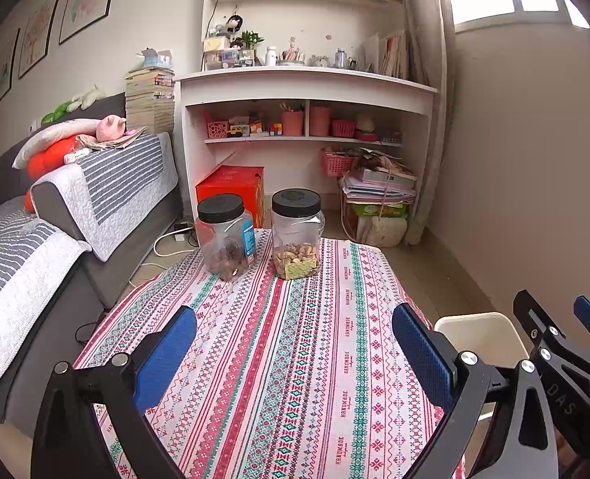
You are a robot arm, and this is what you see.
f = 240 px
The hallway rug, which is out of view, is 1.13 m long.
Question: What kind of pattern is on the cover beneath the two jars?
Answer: Stripes with geometric motifs

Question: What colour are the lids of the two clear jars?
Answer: The lids of the two clear jars are black.

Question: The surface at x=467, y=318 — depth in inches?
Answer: 16 inches

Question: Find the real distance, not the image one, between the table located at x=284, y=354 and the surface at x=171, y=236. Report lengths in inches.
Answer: 40 inches

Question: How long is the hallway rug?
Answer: The hallway rug is 1.13 m long.

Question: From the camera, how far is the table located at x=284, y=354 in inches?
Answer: 14 inches

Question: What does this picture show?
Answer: It shows a room with two clear jars on a patterned tablecloth, a grey sofa on the left, a white shelf unit at the back, and black robot arms with blue pads in the foreground.

